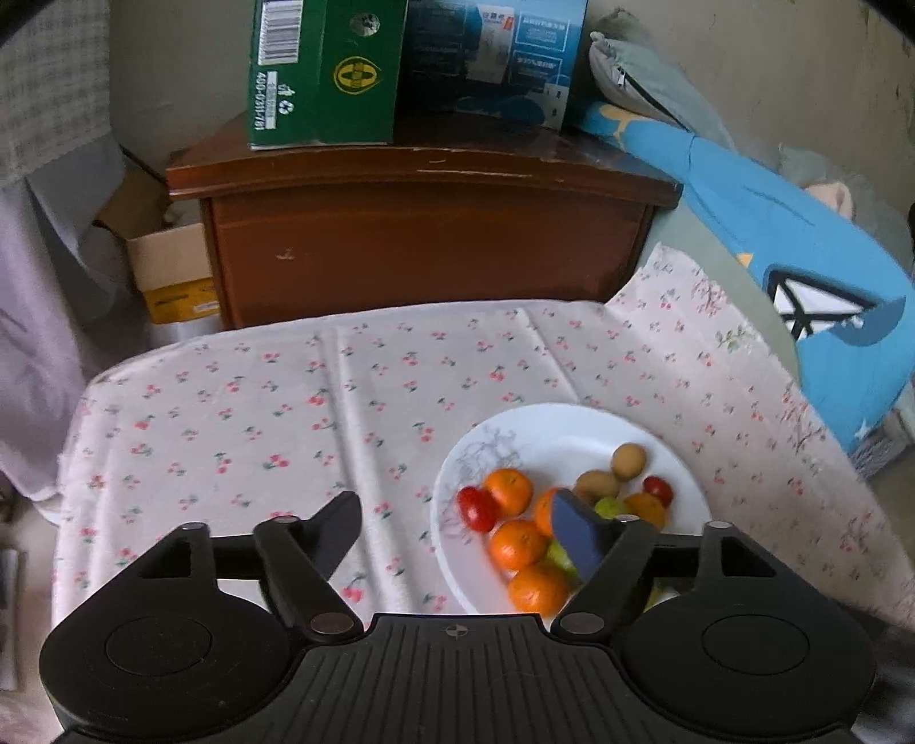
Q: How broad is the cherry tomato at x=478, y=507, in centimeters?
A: around 2.2 cm
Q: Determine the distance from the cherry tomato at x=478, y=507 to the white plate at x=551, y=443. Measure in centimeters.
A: around 9.4 cm
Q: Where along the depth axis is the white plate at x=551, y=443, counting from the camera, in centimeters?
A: around 31.2 cm
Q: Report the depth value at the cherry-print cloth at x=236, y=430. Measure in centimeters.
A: around 28.7 cm
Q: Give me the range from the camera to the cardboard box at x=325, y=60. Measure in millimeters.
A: around 221 mm
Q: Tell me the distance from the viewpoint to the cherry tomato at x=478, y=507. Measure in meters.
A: around 0.244 m
